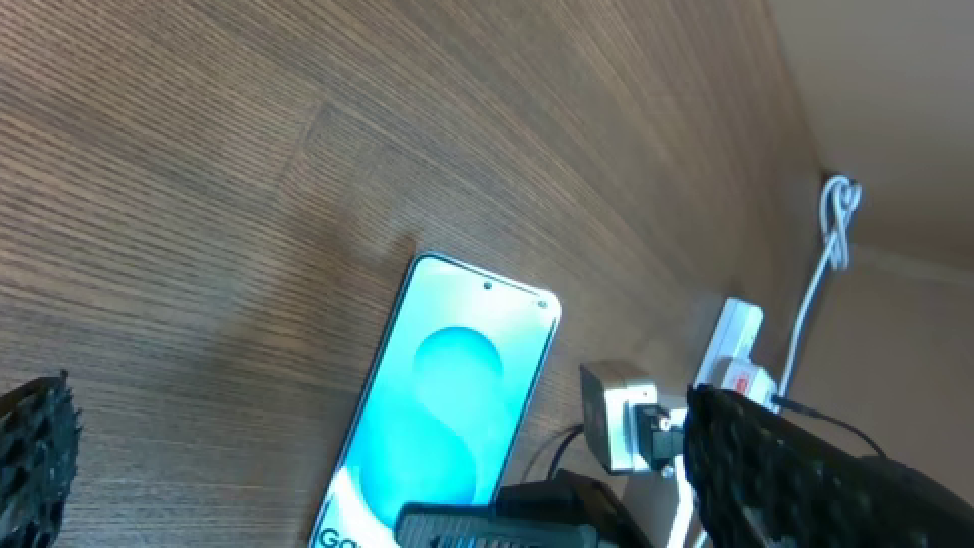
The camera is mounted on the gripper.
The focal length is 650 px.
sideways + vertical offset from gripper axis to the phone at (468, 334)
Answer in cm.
right: 3.5 cm / down: 11.9 cm
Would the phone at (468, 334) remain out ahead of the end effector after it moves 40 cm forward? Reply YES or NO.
NO
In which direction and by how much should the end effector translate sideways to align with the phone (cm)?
right: 3.5 cm
